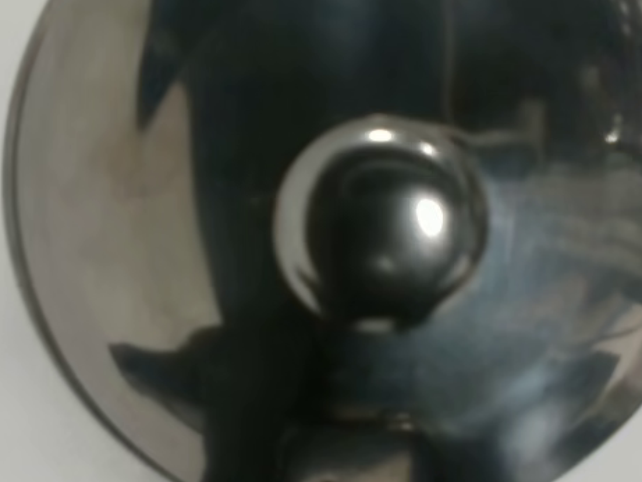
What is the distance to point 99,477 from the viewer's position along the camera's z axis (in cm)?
33.6

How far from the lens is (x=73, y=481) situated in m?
0.34

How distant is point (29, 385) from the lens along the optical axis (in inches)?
13.75

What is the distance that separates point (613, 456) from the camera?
28.1 centimetres
